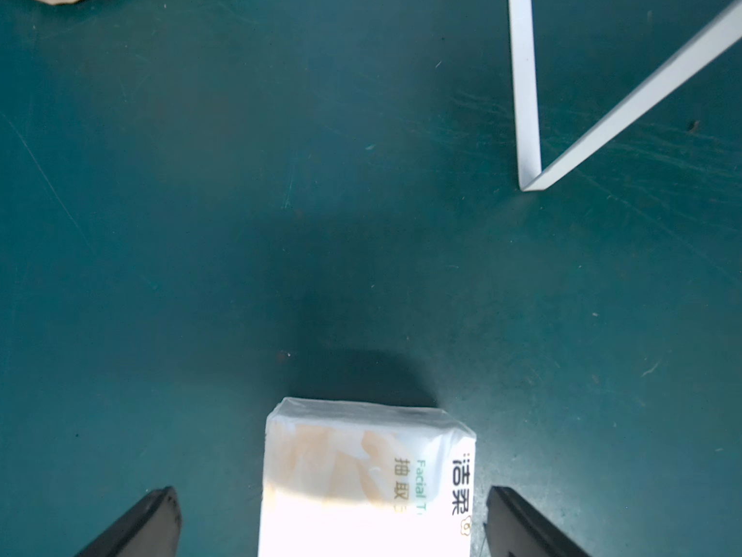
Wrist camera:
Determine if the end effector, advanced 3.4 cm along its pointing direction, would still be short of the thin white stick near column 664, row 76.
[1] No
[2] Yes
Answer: 2
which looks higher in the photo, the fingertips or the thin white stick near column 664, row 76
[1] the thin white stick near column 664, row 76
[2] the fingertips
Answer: 1
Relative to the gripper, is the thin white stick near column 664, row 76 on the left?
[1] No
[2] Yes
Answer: 1
